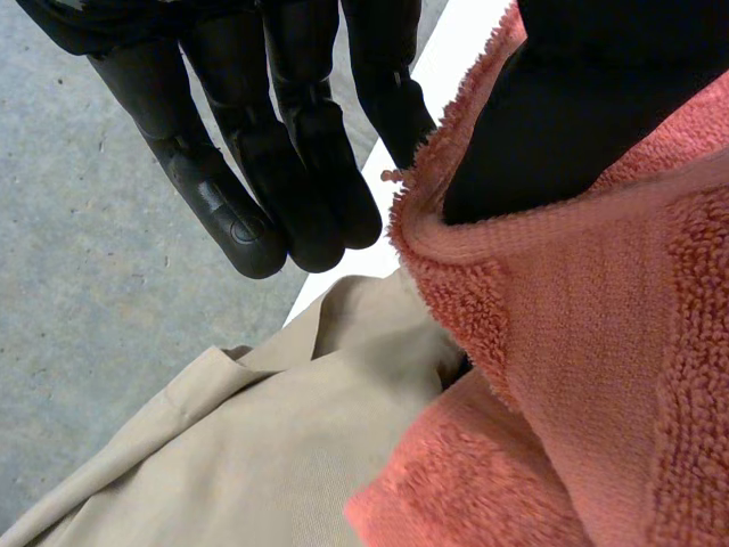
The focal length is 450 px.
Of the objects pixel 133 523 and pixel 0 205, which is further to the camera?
pixel 0 205

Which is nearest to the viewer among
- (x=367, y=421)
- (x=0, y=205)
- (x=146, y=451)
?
(x=367, y=421)

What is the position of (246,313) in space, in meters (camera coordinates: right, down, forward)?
(-0.140, 0.043, 0.526)

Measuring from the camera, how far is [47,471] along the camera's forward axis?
44.5 centimetres

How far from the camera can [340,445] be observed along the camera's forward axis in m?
0.150

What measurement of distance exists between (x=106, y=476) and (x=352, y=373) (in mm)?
130

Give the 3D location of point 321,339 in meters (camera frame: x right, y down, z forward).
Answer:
(-0.024, 0.034, 0.250)

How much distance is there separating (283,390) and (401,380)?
0.060 m

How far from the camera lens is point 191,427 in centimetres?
19.9

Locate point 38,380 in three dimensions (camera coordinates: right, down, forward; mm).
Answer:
(-324, 102, 439)

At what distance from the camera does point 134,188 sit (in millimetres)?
467

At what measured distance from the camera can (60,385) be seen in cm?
44.7

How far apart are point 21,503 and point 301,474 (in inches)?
18.07

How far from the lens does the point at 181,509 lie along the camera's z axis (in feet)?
0.536

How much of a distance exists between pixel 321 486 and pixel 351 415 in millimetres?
25

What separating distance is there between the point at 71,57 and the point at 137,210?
16.0 centimetres

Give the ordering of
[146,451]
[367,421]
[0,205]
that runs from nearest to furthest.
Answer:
[367,421]
[146,451]
[0,205]

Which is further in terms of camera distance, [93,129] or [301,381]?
[93,129]

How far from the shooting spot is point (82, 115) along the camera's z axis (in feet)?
1.463

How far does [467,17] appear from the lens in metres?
0.530

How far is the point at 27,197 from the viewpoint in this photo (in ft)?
1.402

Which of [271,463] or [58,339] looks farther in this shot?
[58,339]

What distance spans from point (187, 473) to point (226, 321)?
353mm
